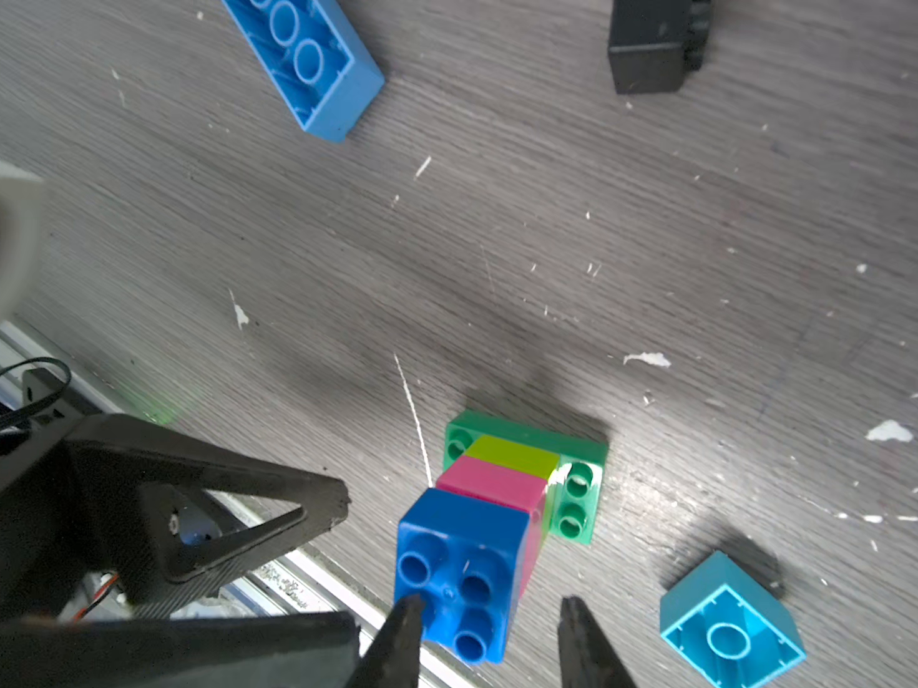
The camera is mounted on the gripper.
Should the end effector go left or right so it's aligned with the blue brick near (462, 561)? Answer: Pretty sure it's left.
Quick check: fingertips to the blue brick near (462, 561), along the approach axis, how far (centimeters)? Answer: Roughly 1.7 cm ahead of the tips.
